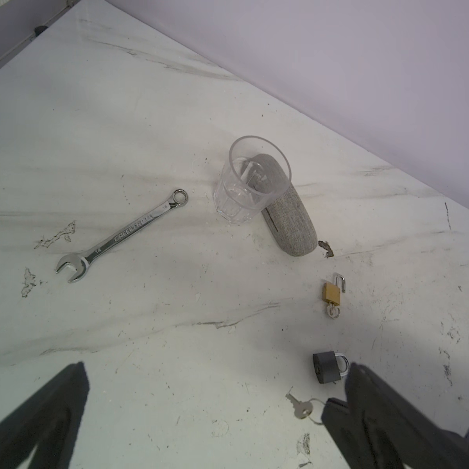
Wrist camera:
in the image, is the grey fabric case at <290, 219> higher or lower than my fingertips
Higher.
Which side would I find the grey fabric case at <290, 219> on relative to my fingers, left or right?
Right.
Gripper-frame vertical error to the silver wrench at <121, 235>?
Down by 5.9 centimetres.
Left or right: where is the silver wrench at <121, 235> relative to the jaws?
Left.
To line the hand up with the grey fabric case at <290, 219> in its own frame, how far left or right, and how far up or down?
Right by 10.4 centimetres, then down by 6.5 centimetres.
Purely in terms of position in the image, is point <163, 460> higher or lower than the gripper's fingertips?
Lower.
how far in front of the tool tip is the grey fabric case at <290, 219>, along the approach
27.7 centimetres.
